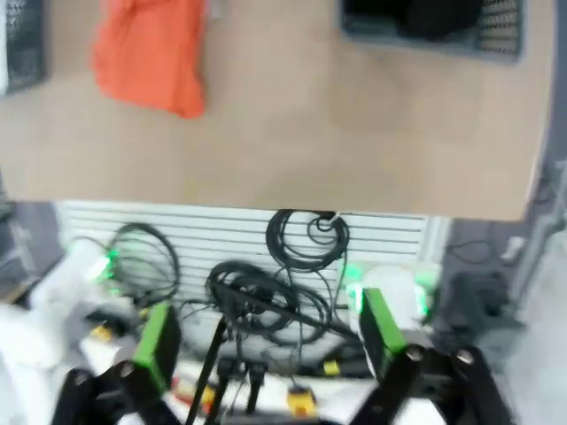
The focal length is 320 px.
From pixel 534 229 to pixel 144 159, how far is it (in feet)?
5.803

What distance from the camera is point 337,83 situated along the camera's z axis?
0.424m

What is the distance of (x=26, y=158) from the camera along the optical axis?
1.858 ft

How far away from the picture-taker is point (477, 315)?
129.3cm

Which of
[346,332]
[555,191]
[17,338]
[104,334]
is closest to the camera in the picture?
[17,338]

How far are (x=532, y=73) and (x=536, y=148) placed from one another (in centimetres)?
12.4

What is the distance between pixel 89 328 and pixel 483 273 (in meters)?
1.850

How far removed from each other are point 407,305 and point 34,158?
0.929 meters

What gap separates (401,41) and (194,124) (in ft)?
1.088

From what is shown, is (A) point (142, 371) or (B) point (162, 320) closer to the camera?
(A) point (142, 371)

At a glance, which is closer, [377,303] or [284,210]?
[377,303]

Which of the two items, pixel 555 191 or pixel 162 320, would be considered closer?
pixel 162 320

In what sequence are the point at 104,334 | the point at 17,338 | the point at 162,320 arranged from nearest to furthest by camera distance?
the point at 162,320 → the point at 17,338 → the point at 104,334

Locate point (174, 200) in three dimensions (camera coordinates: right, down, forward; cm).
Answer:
(-19.5, -3.7, 55.5)

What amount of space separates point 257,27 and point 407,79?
0.741 feet

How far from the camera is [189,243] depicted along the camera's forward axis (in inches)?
30.45

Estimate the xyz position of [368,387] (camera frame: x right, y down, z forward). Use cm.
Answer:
(24.9, 48.2, 83.1)

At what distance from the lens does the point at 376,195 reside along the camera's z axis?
1.617 ft

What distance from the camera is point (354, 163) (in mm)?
475

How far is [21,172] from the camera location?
1.923 ft

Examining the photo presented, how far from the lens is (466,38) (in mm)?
355

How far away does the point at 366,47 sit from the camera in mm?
393

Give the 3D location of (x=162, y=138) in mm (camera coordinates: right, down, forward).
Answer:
(-201, -138, 503)
